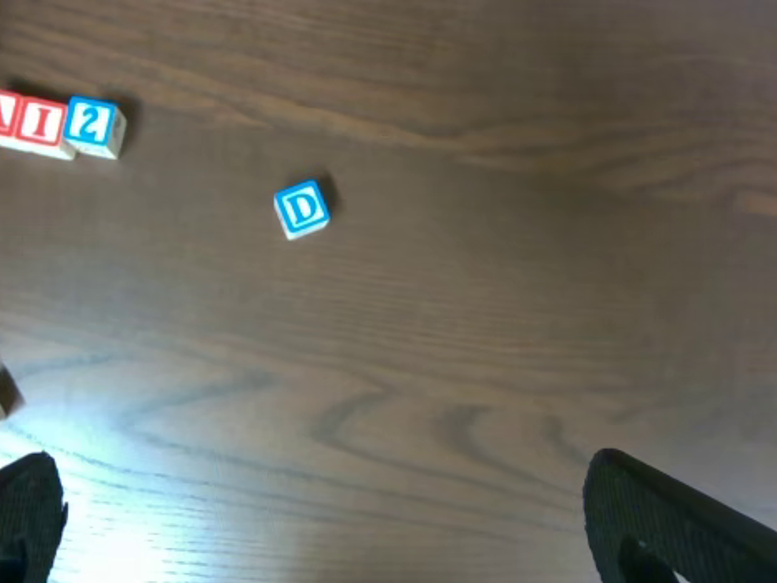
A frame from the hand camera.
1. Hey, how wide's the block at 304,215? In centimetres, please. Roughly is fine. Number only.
3
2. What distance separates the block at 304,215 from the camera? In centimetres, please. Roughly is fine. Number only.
36
